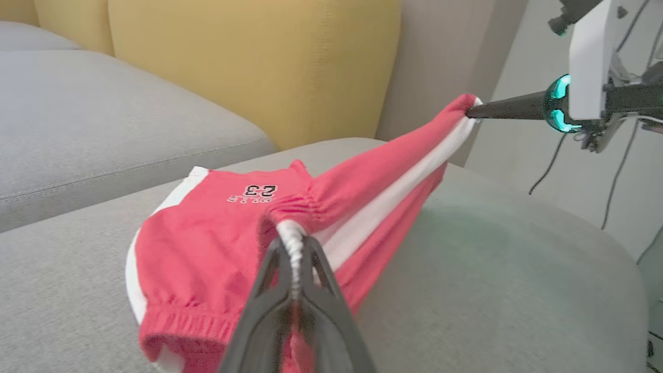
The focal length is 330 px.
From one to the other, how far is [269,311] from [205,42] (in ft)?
3.128

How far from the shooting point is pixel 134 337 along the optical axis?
17.9 centimetres

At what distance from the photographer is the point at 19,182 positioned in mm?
380

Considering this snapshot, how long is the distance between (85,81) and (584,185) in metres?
1.285

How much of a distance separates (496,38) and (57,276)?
93.7 centimetres

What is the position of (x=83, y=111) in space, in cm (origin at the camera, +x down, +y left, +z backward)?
(-14.0, 44.8, -55.4)

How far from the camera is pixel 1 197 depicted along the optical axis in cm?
36.0

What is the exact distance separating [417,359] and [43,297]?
258mm

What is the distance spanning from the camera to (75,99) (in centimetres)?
60.3

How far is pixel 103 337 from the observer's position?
0.176 metres

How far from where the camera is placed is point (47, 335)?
0.168 m

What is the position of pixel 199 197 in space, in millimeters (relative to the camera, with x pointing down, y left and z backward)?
(11, 138, -328)

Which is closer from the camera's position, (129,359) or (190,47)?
(129,359)

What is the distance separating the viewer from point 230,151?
1.990 feet

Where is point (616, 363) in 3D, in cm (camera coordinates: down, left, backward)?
(14.4, -23.2, -26.6)

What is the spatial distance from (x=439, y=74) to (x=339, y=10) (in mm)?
302

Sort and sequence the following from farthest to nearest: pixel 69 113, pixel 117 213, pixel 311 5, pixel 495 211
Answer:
pixel 311 5, pixel 69 113, pixel 495 211, pixel 117 213

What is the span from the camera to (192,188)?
0.347 m

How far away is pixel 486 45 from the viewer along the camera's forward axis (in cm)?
79.6

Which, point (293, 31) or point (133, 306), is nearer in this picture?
point (133, 306)

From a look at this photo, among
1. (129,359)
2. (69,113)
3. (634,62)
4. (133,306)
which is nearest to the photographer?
(129,359)

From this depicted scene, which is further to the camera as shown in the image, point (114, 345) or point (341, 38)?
point (341, 38)

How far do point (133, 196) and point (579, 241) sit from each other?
0.538 metres
